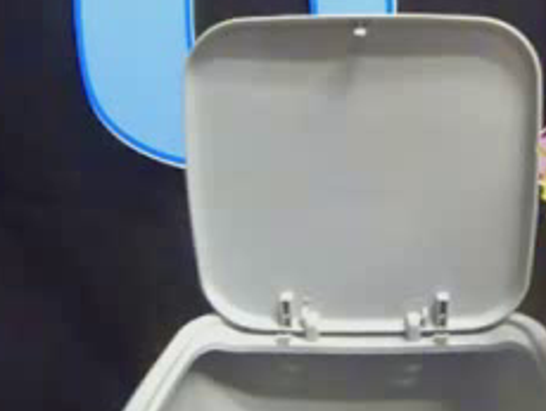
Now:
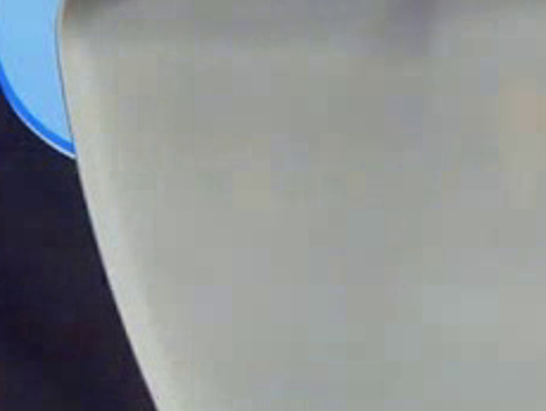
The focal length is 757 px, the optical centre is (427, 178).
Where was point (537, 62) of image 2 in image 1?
[392, 109]
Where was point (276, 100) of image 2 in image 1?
[277, 117]
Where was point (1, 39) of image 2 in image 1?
[94, 72]
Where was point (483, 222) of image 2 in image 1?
[364, 180]
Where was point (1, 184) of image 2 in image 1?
[72, 162]
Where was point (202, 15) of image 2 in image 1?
[250, 78]
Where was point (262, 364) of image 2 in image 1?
[254, 244]
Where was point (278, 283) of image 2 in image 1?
[268, 202]
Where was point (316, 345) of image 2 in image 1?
[282, 235]
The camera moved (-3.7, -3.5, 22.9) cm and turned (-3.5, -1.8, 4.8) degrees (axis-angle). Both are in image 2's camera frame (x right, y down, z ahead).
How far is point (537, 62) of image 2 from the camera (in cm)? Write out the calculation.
Same point in image 1: (392, 109)
Lens distortion: too large to triangulate
Depth by eye ≈ 17.6 cm
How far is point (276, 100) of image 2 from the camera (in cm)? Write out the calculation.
Same point in image 1: (277, 117)
Lens distortion: too large to triangulate
Depth by eye ≈ 17.5 cm
